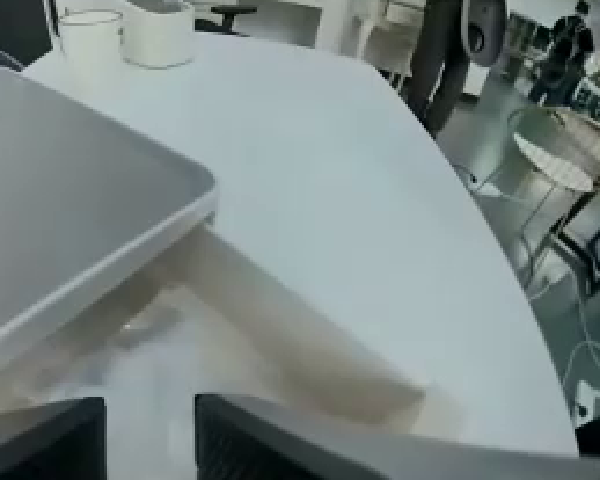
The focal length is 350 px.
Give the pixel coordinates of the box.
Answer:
[316, 337]

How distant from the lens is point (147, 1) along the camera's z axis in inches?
17.97

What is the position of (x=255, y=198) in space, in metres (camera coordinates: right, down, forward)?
(-0.034, -0.034, 0.288)

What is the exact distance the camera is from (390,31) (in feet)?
8.587

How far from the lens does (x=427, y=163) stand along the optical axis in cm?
42.7

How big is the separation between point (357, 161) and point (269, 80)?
0.210 meters

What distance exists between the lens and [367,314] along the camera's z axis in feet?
0.779

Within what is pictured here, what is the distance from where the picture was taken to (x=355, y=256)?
0.275m

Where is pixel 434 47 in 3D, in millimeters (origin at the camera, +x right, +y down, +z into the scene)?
(854, -1077, 2028)

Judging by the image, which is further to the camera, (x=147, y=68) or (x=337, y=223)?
(x=147, y=68)

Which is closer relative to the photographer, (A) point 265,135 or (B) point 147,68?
(A) point 265,135

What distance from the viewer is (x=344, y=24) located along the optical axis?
2.808m

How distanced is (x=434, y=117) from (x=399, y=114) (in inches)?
77.72

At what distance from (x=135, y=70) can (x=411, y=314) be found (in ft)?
1.446

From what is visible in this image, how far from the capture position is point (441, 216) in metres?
0.353

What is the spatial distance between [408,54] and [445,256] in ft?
10.447

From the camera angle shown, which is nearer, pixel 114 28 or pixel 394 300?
pixel 394 300

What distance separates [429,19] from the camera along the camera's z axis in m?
1.981
